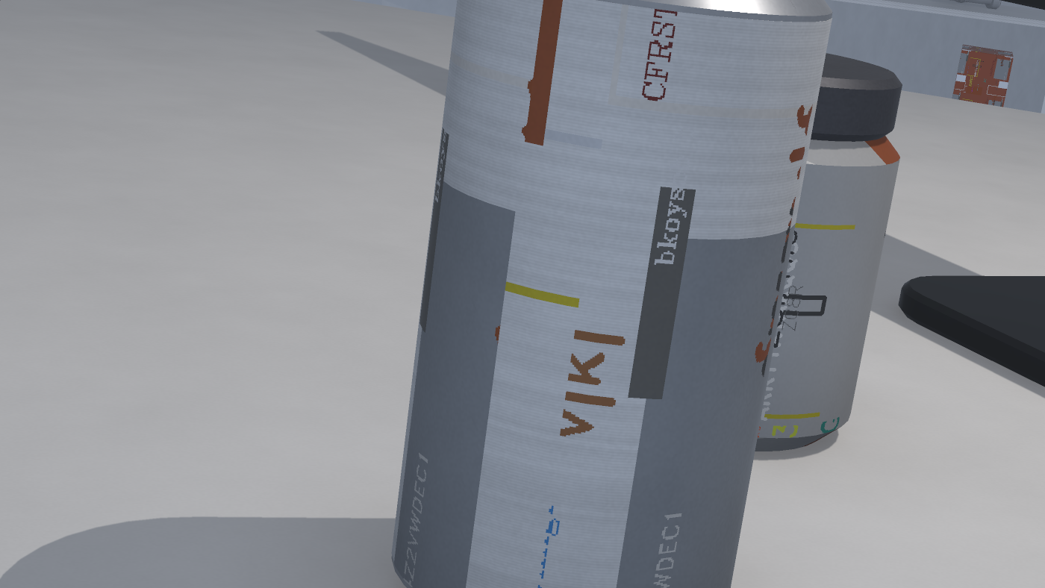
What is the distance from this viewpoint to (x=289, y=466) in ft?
1.216

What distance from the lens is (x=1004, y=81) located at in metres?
2.169

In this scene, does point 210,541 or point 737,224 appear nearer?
point 737,224

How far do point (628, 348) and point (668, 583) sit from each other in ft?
0.151

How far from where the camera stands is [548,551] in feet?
0.954

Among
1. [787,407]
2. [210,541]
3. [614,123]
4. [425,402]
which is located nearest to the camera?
[614,123]

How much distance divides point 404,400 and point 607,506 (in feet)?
0.465

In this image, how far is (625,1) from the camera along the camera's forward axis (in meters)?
0.266

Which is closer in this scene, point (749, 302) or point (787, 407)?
point (749, 302)

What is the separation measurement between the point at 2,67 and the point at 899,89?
0.524 m

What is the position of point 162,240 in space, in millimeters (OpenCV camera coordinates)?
(-116, -17, 539)

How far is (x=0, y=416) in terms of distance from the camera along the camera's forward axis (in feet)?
1.238

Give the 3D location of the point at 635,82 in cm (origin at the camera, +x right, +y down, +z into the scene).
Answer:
(1.8, -3.4, 26.8)

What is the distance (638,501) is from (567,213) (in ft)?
0.172

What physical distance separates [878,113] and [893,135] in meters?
0.581

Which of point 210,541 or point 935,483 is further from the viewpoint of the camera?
point 935,483

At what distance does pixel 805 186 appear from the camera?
15.56 inches

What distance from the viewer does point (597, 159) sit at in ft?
0.894

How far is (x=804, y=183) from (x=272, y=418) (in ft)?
0.452

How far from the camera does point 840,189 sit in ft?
1.307

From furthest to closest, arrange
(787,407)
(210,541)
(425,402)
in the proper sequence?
(787,407), (210,541), (425,402)

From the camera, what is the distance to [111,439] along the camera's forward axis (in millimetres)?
373

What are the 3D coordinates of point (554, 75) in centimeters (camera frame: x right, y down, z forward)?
(0.5, -3.5, 27.2)
